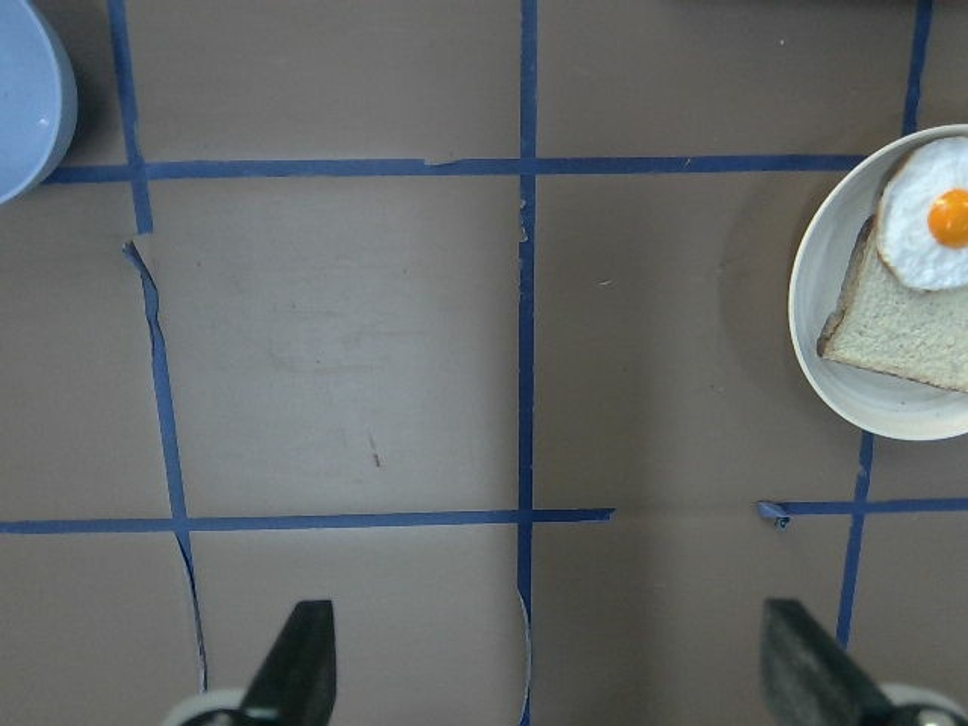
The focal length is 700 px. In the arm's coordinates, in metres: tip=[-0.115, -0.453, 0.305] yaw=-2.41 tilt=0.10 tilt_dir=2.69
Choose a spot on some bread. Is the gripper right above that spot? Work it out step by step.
Bread: at (893, 328)
Spot straight below the gripper: (492, 357)
Offset right in the picture ≈ 0.258 m
Offset up in the picture ≈ 0.015 m
Picture right, in the arm's axes = (cos(yaw), sin(yaw)) = (cos(-2.41), sin(-2.41)) = (-0.744, -0.668)
Picture up, in the arm's axes = (-sin(yaw), cos(yaw)) = (0.668, -0.744)
Move = offset right × picture right + offset up × picture up = 0.258 × (-0.744, -0.668) + 0.015 × (0.668, -0.744) = (-0.182, -0.184) m
Goal = tip + move = (-0.115, -0.453) + (-0.182, -0.184) = (-0.297, -0.637) m
Length of the move = √((-0.182)² + (-0.184)²) = 0.259 m
Lined up (within 0.02 m)? 0.259 ≥ 0.02, so no
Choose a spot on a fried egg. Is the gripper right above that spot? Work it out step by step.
Fried egg: at (923, 212)
Spot straight below the gripper: (492, 357)
Offset right in the picture ≈ 0.263 m
Offset up in the picture ≈ 0.088 m
Picture right, in the arm's axes = (cos(yaw), sin(yaw)) = (cos(-2.41), sin(-2.41)) = (-0.744, -0.668)
Picture up, in the arm's axes = (-sin(yaw), cos(yaw)) = (0.668, -0.744)
Move = offset right × picture right + offset up × picture up = 0.263 × (-0.744, -0.668) + 0.088 × (0.668, -0.744) = (-0.137, -0.241) m
Goal = tip + move = (-0.115, -0.453) + (-0.137, -0.241) = (-0.252, -0.694) m
Length of the move = √((-0.137)² + (-0.241)²) = 0.277 m
Lined up (within 0.02 m)? 0.277 ≥ 0.02, so no
